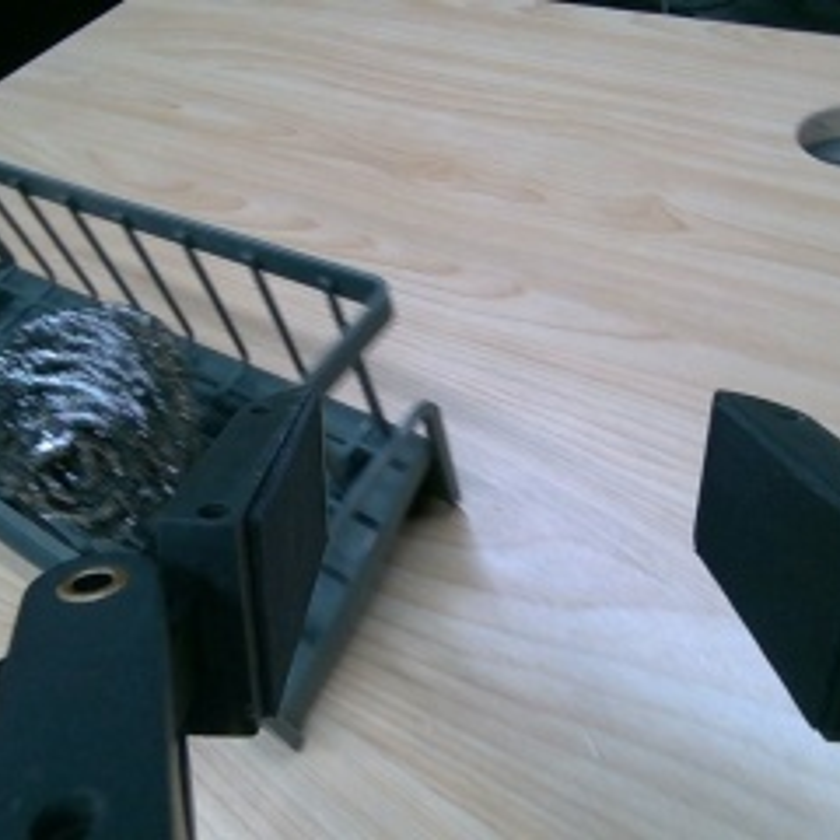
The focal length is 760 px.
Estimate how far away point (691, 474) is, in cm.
25.5
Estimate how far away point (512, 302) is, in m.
0.316
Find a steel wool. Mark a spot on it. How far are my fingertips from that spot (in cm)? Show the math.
Where the fingertips would meet: at (510, 463), depth ≈ 11.2 cm
Steel wool: at (82, 418), depth ≈ 18.3 cm
Ahead = object depth − fingertip depth = 18.3 − 11.2 = 7.1 cm
Right of the fingertips ≈ -9.8 cm
Down from the fingertips ≈ -0.7 cm
Distance = √(ahead² + right² + down²) = √(7.1² + (-9.8)² + (-0.7)²) = 12.1 cm
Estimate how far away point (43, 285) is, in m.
0.309
